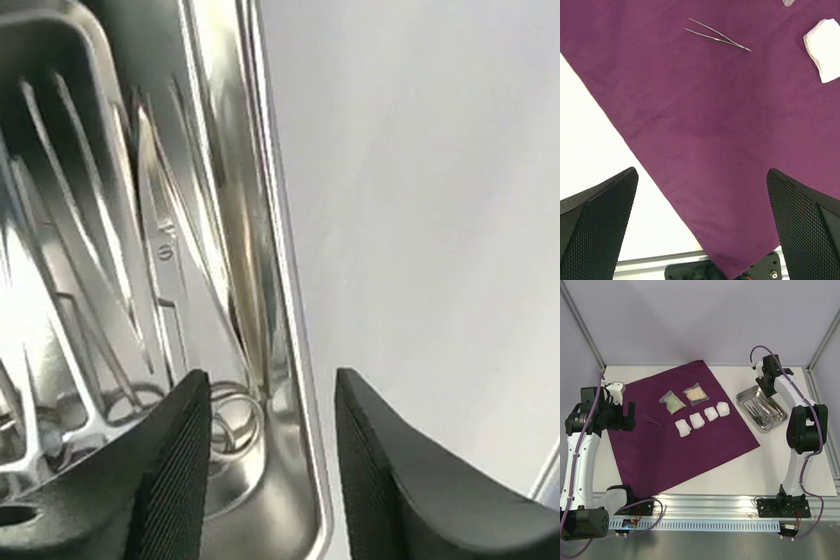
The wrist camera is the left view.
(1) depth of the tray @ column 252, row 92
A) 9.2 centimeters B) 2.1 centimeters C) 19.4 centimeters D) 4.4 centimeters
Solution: C
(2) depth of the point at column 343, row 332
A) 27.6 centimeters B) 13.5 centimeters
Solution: A
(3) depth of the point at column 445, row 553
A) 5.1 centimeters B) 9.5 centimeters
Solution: A
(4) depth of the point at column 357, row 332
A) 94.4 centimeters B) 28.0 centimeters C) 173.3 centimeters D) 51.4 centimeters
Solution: B
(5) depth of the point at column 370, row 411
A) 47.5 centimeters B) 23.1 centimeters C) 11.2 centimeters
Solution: C
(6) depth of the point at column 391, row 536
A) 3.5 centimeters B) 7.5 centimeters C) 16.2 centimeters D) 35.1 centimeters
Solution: B
